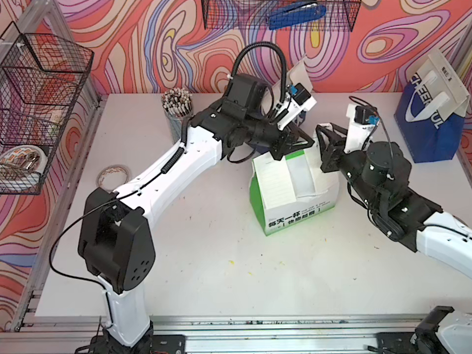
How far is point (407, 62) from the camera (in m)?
1.167
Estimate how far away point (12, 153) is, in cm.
72.6
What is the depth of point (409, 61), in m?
1.167
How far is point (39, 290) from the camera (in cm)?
84.6
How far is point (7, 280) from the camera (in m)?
0.829
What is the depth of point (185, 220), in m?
0.947
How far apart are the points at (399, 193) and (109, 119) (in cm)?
93.8
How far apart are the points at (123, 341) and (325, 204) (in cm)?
52.8
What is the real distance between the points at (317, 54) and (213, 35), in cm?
33.2
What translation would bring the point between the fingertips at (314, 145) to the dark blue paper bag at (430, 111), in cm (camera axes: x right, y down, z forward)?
33.6, -8.3, 17.7
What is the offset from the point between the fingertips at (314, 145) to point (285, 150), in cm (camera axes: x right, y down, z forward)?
-6.5, 0.8, -3.8
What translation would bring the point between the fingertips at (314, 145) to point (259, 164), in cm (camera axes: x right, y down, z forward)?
-11.6, 3.7, -1.3
